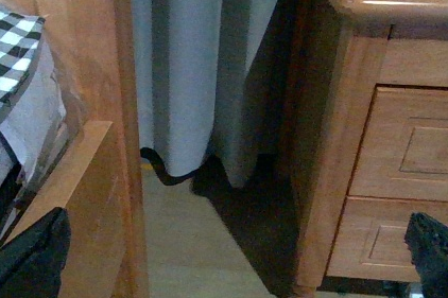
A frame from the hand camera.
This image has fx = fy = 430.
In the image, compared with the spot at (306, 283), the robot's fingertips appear higher.
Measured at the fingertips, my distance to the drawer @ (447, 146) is 44.4 cm.
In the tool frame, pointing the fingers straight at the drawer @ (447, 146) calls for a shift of 26.4 cm right and 16.9 cm down.
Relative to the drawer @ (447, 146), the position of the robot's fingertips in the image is lower.
